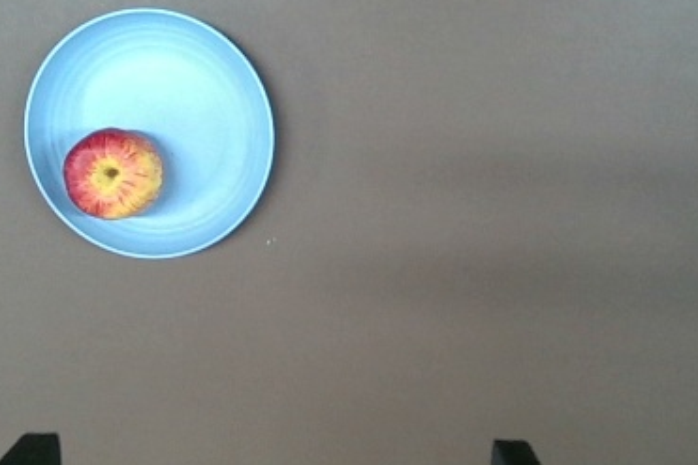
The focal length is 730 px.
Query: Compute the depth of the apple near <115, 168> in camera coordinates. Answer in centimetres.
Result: It's 54.7 cm away.
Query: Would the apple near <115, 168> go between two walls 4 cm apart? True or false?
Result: False
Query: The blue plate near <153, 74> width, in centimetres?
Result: That'd be about 19.8 cm.
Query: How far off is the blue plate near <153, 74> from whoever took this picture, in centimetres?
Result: I'd say 58.8 cm.
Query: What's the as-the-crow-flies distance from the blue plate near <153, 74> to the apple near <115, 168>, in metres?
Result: About 0.090 m.
